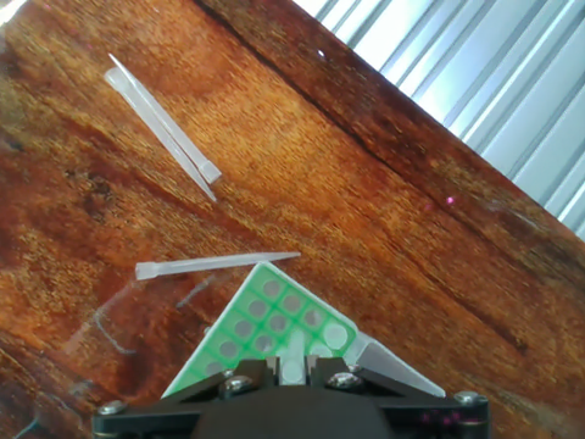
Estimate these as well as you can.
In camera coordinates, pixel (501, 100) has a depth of 53.9 centimetres.
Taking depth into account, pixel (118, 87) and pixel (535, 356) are 47.1 centimetres apart.
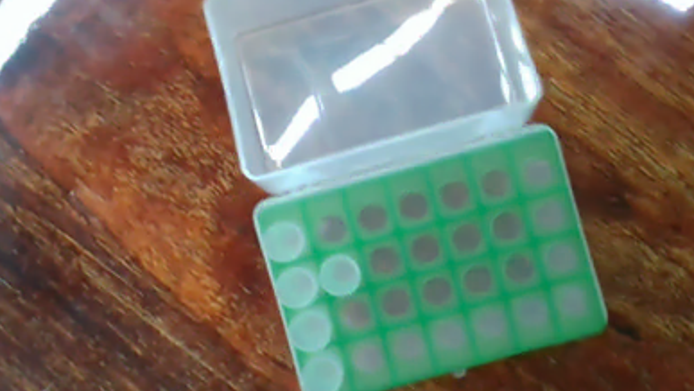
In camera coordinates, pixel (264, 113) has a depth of 40.9 centimetres.
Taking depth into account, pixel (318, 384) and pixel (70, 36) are 26.2 centimetres apart.
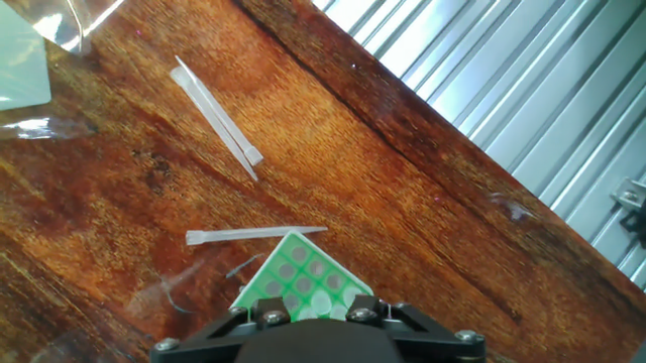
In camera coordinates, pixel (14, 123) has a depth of 49.6 centimetres.
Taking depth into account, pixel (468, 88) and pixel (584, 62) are 14.6 centimetres apart.
